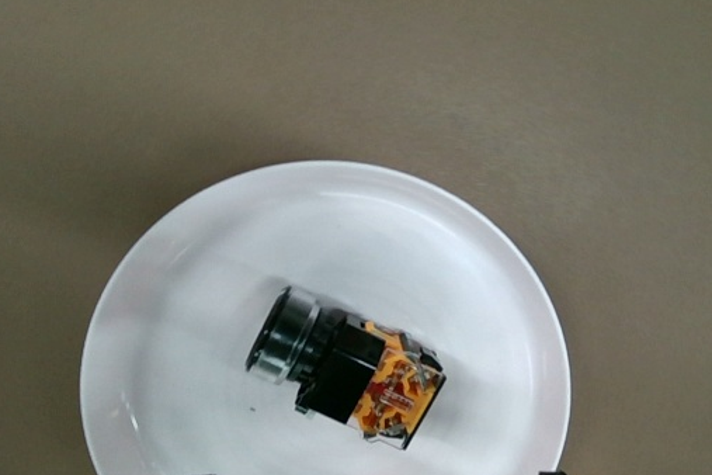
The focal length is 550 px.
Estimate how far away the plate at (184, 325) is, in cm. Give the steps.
True span ~ 18.5 cm
Edges: (80, 390), (570, 390)
Span in pixels = 570 - 80 = 490 px
Distance from the camera = focal length * true span / span in pixels = 550 * 18.5 / 490 = 20.8 cm
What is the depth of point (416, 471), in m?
0.229
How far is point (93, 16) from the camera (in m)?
0.191
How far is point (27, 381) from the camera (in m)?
0.214
